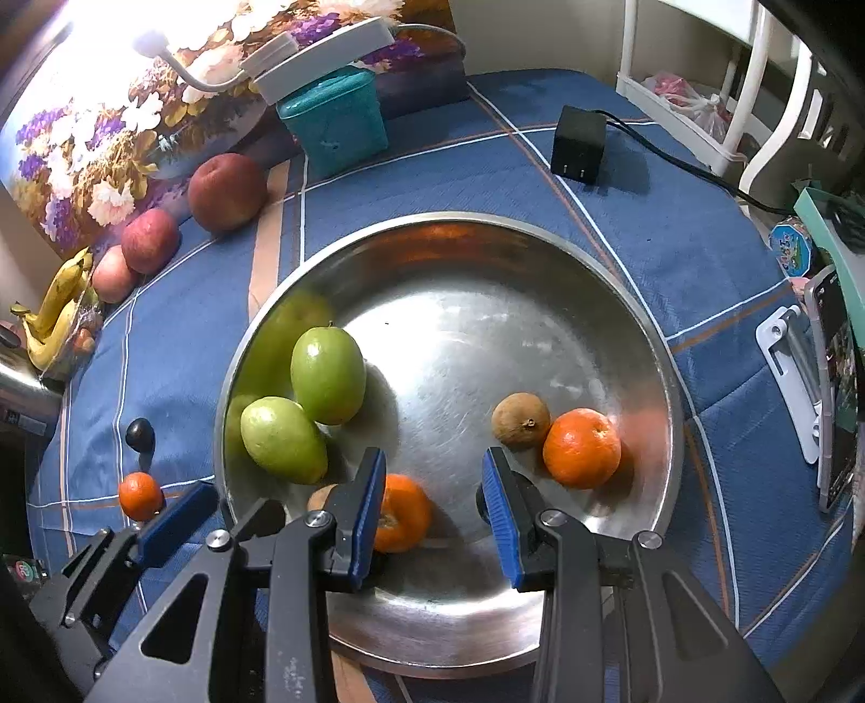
Planning a pinch grasp on the brown kiwi: how wide is it? Answer in inches. 1.0 inches
Which sits closer to the camera, the brown kiwi or the black charger, in this frame? the brown kiwi
